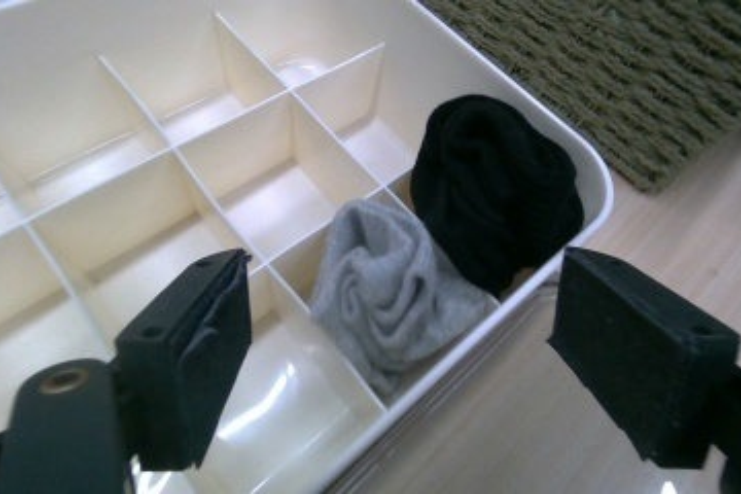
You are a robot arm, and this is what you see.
Quick check: width of the grey sock located at (394,301)? Tell me briefly.
Probably around 57 millimeters.
Please report the distance between the lens and the grey sock located at (394,301). Tell me briefly.
138 millimeters.
